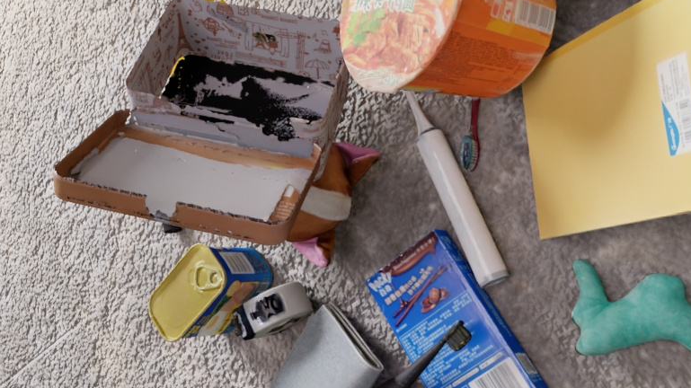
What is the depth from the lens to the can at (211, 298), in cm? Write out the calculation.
Opposite edges: (251, 247), (163, 338)
True span across the view ~ 12.5 cm
Apparent span = sqrt((251 - 163)**2 + (338 - 247)**2) = 127 px
Focal length ~ 820 px
Depth = focal length * true span / apparent span = 820 * 12.5 / 127 = 80.7 cm
